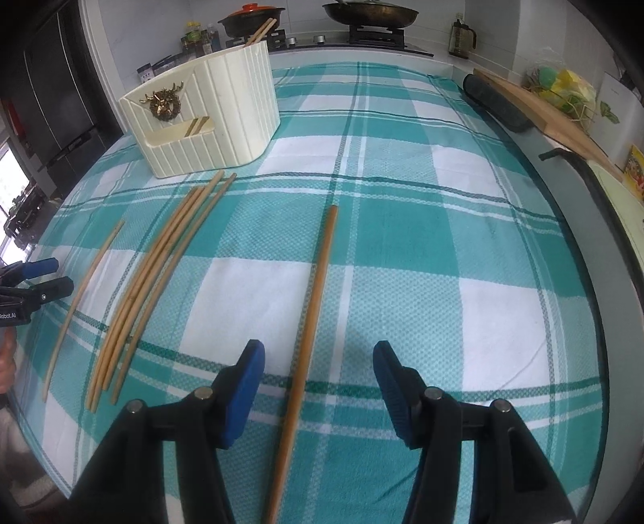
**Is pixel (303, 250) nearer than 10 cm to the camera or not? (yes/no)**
No.

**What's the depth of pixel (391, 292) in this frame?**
~14.8 cm.

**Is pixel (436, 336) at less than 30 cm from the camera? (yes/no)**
Yes.

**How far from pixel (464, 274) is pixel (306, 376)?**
~12.3 cm.

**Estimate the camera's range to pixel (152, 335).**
~14.4 cm.

